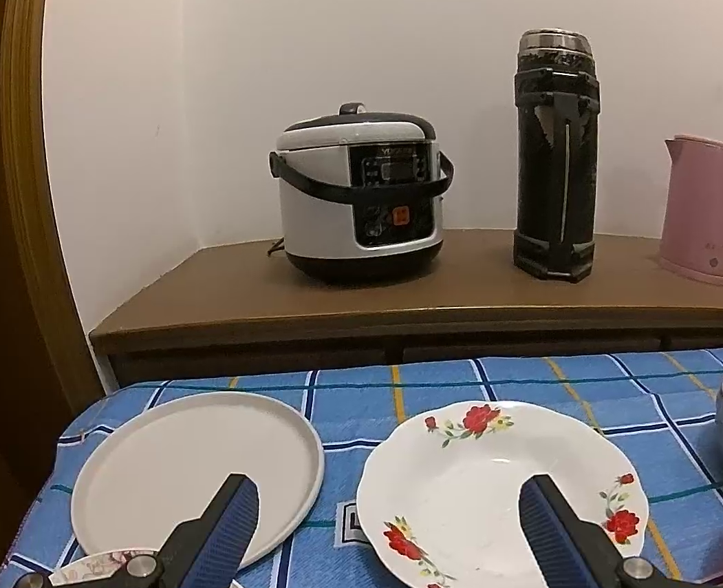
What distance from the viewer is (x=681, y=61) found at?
2.080ft

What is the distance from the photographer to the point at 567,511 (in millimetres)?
79

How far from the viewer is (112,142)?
495 mm

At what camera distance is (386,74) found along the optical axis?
0.706 metres

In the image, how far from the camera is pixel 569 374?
372 millimetres

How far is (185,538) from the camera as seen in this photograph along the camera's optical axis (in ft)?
0.240

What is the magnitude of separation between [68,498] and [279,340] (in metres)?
0.267

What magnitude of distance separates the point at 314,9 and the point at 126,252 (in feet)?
1.769

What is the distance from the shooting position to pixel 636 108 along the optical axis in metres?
0.688

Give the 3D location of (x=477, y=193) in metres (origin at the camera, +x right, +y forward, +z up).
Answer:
(0.217, 0.774, 0.198)

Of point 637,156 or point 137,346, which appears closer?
point 137,346

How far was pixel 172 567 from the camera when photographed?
63 millimetres

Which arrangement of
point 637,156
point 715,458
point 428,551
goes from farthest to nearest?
point 637,156 > point 715,458 > point 428,551

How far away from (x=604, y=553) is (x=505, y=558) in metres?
0.161

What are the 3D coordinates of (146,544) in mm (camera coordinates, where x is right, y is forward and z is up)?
(-141, 209, -151)

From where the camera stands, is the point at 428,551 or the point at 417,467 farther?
the point at 417,467

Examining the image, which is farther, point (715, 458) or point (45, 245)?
point (45, 245)

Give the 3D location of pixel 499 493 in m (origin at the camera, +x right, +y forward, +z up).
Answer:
(0.088, 0.238, -0.125)

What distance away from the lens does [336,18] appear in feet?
2.197

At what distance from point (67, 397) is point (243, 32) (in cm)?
68.2

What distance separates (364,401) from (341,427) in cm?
3.9

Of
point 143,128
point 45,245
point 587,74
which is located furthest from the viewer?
point 143,128

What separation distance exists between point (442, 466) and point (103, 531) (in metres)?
0.241
